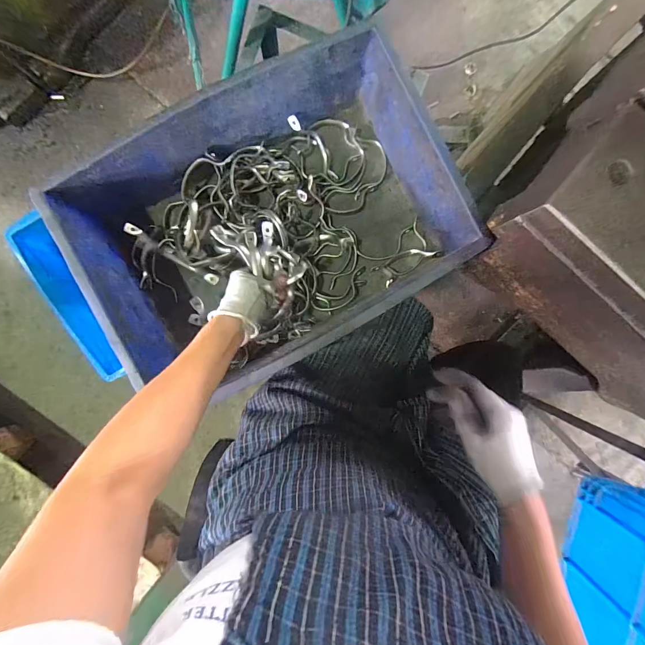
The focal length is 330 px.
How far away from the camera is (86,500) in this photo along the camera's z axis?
0.247m

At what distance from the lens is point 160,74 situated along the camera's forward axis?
1.018 m

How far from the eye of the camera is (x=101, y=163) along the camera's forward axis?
0.436 meters

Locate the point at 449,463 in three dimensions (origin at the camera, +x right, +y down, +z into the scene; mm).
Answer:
(169, 188, 446)

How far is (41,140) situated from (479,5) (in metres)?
1.437

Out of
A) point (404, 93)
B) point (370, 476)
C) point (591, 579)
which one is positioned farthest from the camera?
point (591, 579)

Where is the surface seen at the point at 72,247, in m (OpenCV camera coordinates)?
(-0.319, -0.096, 0.431)

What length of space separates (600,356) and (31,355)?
1426 millimetres

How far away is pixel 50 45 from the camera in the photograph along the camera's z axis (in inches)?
36.73

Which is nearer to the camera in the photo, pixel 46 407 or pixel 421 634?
pixel 421 634

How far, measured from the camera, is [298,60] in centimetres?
44.9

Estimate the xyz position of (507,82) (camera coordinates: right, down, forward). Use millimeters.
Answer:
(601, -781, 1076)

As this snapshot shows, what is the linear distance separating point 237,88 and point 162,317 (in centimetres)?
36.9

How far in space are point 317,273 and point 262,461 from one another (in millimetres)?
316

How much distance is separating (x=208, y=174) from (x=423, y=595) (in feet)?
2.035

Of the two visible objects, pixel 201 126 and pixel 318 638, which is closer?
pixel 318 638

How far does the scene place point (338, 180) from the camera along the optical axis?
0.591 meters

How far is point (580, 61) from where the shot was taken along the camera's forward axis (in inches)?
21.76

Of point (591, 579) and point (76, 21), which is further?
point (76, 21)

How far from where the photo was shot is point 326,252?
1.949ft

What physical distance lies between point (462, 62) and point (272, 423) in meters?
1.254

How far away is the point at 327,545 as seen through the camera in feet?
0.692

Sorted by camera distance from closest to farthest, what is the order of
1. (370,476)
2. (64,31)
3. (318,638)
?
(318,638) < (370,476) < (64,31)
